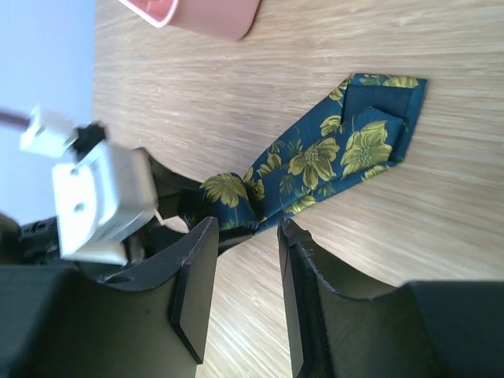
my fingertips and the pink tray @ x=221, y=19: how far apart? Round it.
20 cm

